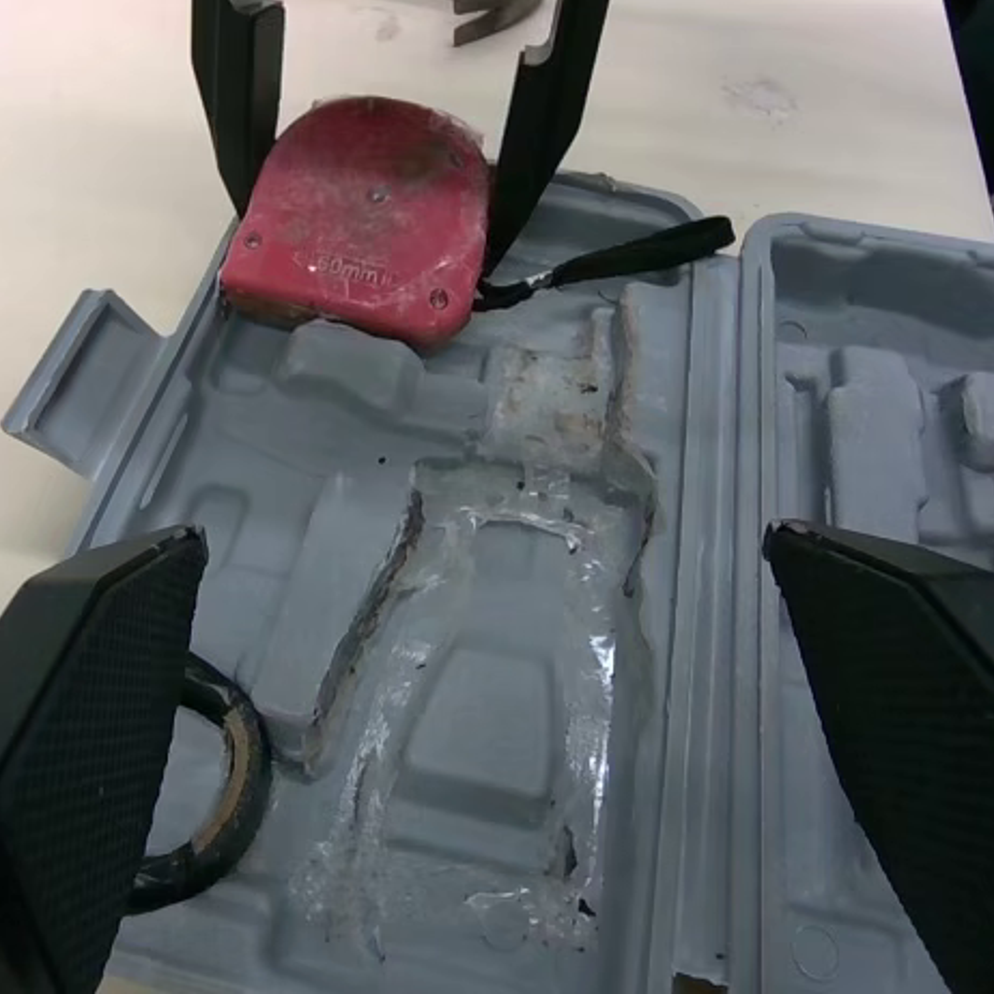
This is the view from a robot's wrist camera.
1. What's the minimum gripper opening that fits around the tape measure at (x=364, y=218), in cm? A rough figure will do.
Around 6 centimetres, I'd say.
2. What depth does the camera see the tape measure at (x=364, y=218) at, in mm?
Approximately 198 millimetres.
